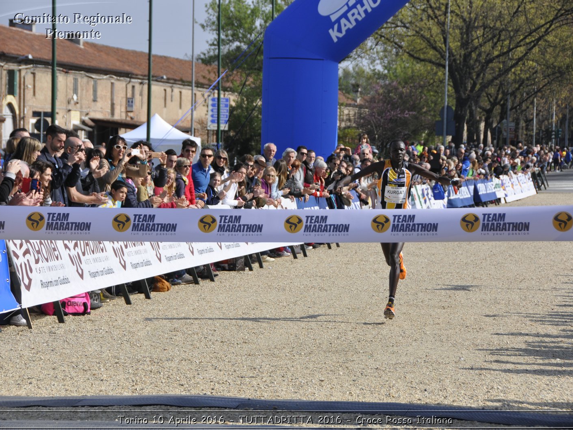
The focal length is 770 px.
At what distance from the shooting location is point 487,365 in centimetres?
663

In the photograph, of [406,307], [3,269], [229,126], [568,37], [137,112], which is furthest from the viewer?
[137,112]

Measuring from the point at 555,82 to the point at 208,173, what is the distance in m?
36.8

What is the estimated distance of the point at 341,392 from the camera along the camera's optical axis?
576 centimetres

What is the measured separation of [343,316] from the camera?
29.4 ft

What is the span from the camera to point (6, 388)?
591 centimetres

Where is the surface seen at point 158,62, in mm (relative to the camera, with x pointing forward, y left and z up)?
(69803, 11658, 13944)

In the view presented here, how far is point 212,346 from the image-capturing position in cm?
739

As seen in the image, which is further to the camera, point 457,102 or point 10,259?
point 457,102

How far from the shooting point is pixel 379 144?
5469 centimetres

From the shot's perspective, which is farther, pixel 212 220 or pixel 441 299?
pixel 441 299

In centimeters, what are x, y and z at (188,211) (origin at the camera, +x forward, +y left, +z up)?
(546, 70, 2)

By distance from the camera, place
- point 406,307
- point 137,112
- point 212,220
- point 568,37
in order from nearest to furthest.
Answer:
point 212,220 → point 406,307 → point 568,37 → point 137,112

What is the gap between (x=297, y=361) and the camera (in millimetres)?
6777

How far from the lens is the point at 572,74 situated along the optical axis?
43.3m

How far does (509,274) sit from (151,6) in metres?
16.2

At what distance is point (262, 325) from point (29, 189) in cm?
301

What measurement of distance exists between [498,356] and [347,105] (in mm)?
54381

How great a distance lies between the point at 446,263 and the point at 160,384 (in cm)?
882

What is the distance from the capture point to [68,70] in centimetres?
5386

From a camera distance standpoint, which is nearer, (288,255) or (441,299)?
(441,299)

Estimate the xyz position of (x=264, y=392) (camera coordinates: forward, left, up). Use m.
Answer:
(5.74, 0.17, -1.33)

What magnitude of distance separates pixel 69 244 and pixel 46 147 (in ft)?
5.49
